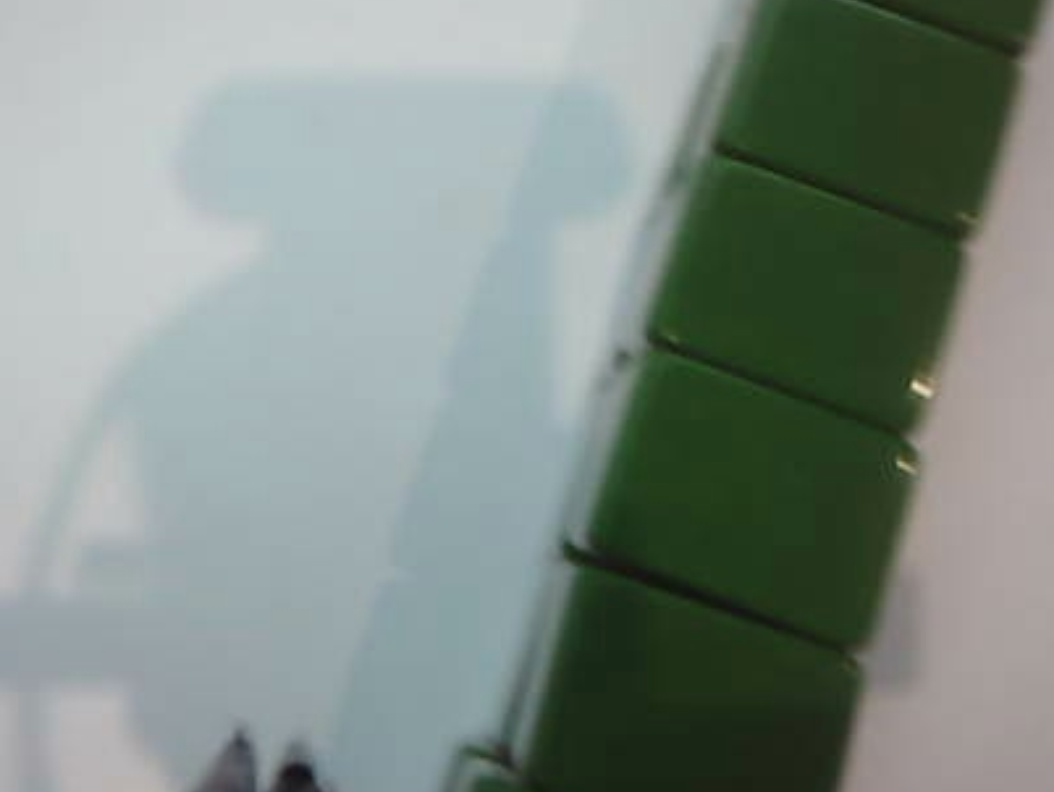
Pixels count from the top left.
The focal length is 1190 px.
Operator: Does one of the tiles stretch wider than 0.07 meters? Yes or no?
Robot: No
Operator: depth of the tiles
Robot: Roughly 0.186 meters
